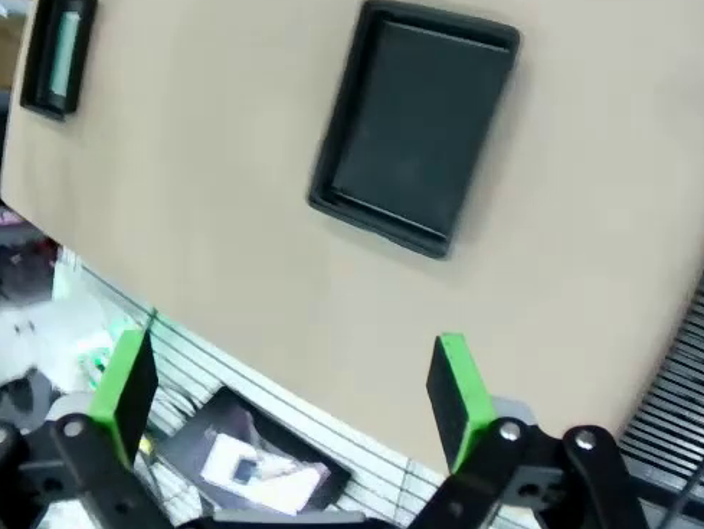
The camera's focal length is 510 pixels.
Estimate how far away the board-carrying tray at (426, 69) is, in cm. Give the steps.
Real size: about 19.0 cm
Edge pixels: (379, 234), (445, 11)
Apparent size = sqrt((445 - 379)^2 + (234 - 11)^2) = 233 px
Distance from the camera = focal length * real size / apparent size = 510 * 19.0 / 233 = 41.6 cm
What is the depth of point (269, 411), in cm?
70.2
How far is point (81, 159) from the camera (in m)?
0.68
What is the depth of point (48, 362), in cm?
78.4
